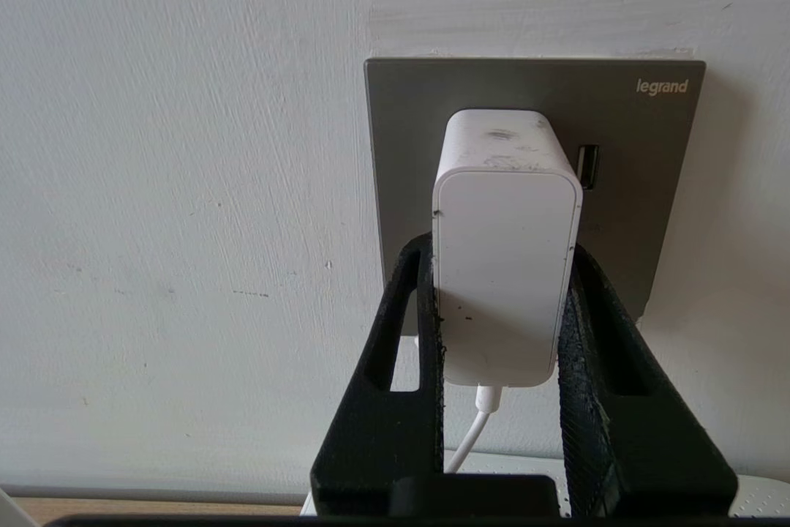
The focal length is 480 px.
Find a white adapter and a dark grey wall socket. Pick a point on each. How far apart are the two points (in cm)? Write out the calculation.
White adapter: at (505, 249), depth ≈ 10.2 cm
Dark grey wall socket: at (643, 147), depth ≈ 13.1 cm
Offset in the image plane ≈ 5.1 cm
Depth offset = 13.1 - 10.2 = 2.9 cm
Distance = √(offset in the image plane² + depth offset²) = √(5.1² + 2.9²) = 5.9 cm
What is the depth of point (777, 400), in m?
0.187
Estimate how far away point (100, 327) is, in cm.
18.7
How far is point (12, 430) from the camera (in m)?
0.221
